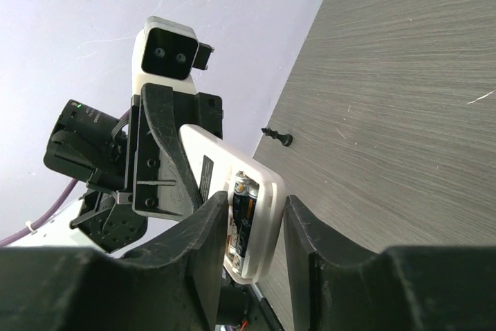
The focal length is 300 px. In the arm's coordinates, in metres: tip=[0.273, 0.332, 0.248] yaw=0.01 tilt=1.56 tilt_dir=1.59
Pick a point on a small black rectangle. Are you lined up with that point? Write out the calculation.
Small black rectangle: at (207, 163)
Where the gripper would land if it went straight down: (484, 282)
Error right in the picture ≈ -0.021 m
Error up in the picture ≈ 0.029 m
Picture right, in the arm's axes = (cos(yaw), sin(yaw)) = (cos(0.01), sin(0.01)) = (1.000, 0.010)
Picture up, in the arm's axes = (-sin(yaw), cos(yaw)) = (-0.010, 1.000)
Move = error right · picture right + error up · picture up = -0.021 · (1.000, 0.010) + 0.029 · (-0.010, 1.000) = (-0.021, 0.029) m
Target = tip + move = (0.273, 0.332) + (-0.021, 0.029) = (0.252, 0.361) m
Length of the move = √((-0.021)² + 0.029²) = 0.036 m
Lined up (within 0.02 m)? 0.036 ≥ 0.02, so no
